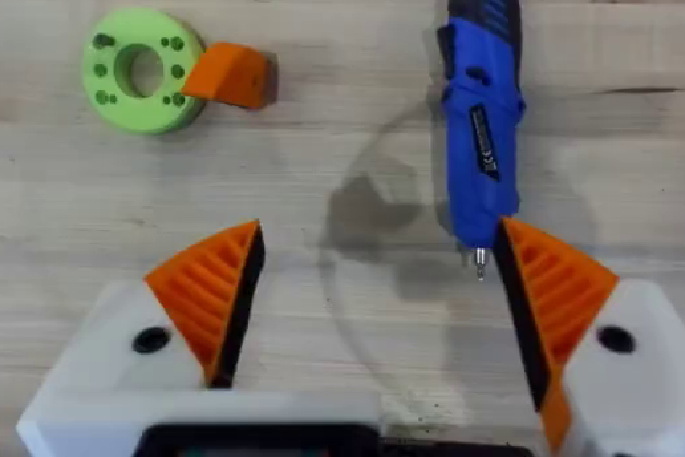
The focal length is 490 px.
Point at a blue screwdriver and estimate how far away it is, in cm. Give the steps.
Location: (481, 32)
Endpoints: (446, 129), (515, 127)
Size in the image = √((515 - 446)² + (129 - 127)²) = 69 px
True size ≈ 4.4 cm
Distance = focal length × true size / size in the image = 490 × 4.4 / 69 = 31.2 cm
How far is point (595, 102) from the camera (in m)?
0.344
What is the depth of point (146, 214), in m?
0.382
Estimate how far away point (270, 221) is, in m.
0.375
